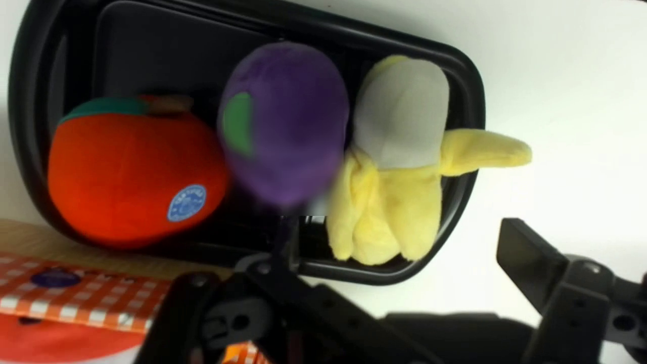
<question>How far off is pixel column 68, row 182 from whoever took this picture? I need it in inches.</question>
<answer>approximately 6.4 in</answer>
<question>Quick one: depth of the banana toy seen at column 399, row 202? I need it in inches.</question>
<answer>approximately 7.3 in</answer>
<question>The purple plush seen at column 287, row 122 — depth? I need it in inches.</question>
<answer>approximately 6.3 in</answer>
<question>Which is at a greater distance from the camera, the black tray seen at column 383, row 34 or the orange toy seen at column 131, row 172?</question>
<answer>the black tray</answer>
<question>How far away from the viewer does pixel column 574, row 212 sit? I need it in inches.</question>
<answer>approximately 11.1 in</answer>
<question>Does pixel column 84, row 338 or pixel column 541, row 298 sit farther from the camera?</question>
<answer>pixel column 84, row 338</answer>
